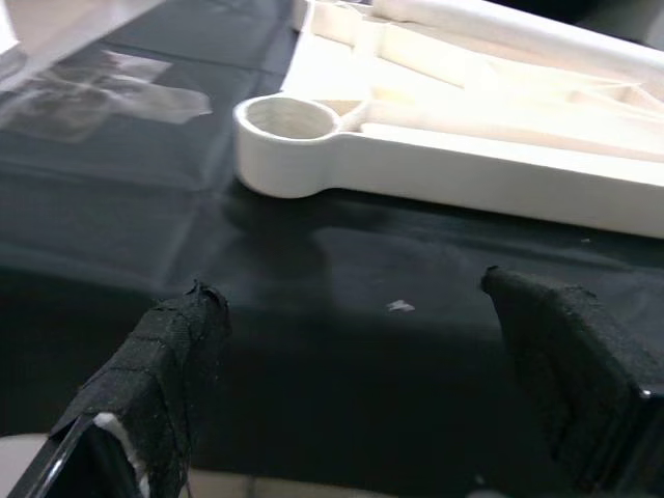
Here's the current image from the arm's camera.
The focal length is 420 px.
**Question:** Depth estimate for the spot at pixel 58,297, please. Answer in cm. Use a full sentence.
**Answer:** The depth of the spot at pixel 58,297 is 16.1cm.

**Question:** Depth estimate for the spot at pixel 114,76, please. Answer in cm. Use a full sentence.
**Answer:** The depth of the spot at pixel 114,76 is 29.4cm.

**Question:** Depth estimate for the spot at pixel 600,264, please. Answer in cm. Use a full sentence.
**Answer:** The depth of the spot at pixel 600,264 is 23.3cm.

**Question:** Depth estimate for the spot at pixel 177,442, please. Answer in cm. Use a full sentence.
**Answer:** The depth of the spot at pixel 177,442 is 7.3cm.

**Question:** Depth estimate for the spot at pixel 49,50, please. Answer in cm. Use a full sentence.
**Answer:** The depth of the spot at pixel 49,50 is 30.4cm.

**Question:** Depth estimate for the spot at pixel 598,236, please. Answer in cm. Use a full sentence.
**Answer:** The depth of the spot at pixel 598,236 is 25.6cm.

